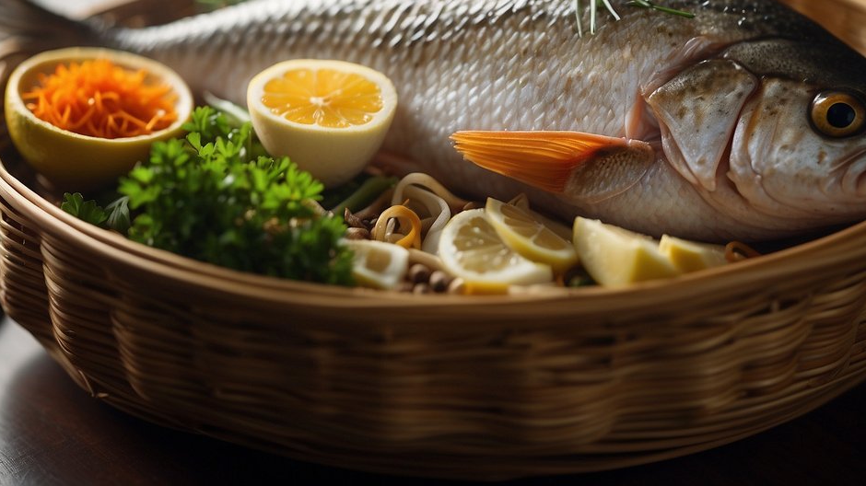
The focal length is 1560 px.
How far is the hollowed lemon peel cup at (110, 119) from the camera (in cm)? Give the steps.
Edge pixels: (4, 105), (194, 105)
Actual size ≈ 7.5 cm
Apparent size = 194 - 4 = 190 px
Depth = focal length * actual size / apparent size = 1560 * 7.5 / 190 = 61.6 cm
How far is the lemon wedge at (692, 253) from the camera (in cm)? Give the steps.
Edge pixels: (658, 248), (727, 263)
Actual size ≈ 2.4 cm
Apparent size = sqrt((727 - 658)^2 + (263 - 248)^2) = 71 px
Depth = focal length * actual size / apparent size = 1560 * 2.4 / 71 = 52.7 cm
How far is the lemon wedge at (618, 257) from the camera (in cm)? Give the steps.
Edge pixels: (572, 240), (677, 274)
Actual size ≈ 3.8 cm
Apparent size = sqrt((677 - 572)^2 + (274 - 240)^2) = 110 px
Depth = focal length * actual size / apparent size = 1560 * 3.8 / 110 = 53.9 cm
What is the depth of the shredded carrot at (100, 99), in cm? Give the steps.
Edge pixels: (22, 94), (176, 112)
Actual size ≈ 6.2 cm
Apparent size = sqrt((176 - 22)^2 + (112 - 94)^2) = 155 px
Depth = focal length * actual size / apparent size = 1560 * 6.2 / 155 = 62.4 cm
